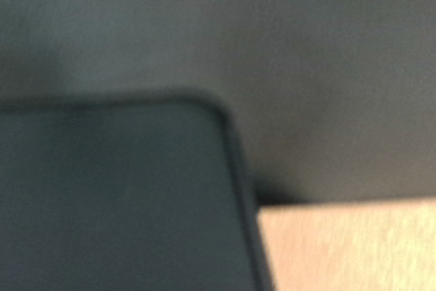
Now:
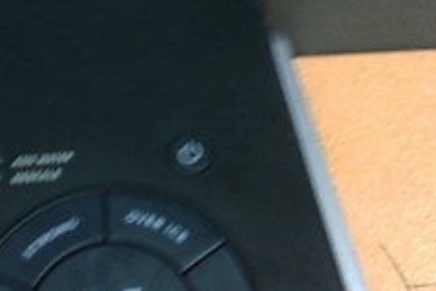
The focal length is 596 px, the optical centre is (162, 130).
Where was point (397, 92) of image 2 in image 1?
[429, 254]
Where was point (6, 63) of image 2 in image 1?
out of view
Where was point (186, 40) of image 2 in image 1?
out of view
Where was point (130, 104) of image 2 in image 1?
out of view
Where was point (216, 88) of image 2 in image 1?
out of view
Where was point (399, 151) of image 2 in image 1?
out of view
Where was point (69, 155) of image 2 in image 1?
out of view
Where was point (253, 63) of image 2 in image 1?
out of view
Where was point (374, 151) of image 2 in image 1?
out of view
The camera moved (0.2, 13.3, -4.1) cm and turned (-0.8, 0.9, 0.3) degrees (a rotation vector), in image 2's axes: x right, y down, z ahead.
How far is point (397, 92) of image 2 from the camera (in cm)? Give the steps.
In image 1: (429, 254)
Lens distortion: small
Corrected for the turn = (429, 254) rotated by (0.8, -0.9, -0.3) degrees = (418, 243)
Disparity in y = 243 - 92 = 151 px
Pixels from centre = 243 - 130 = 113 px
Depth = (focal length · move down - pixels from centre · move ahead) / disparity = (596 · 13.3 - 113 · (-4.1)) / 151 = (7926.8 - (-463.3)) / 151 = 8390.1 / 151 = 55.6 cm
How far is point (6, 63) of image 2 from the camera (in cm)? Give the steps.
In image 1: out of view, so can't triangulate
Depth ≈ 17.3 cm
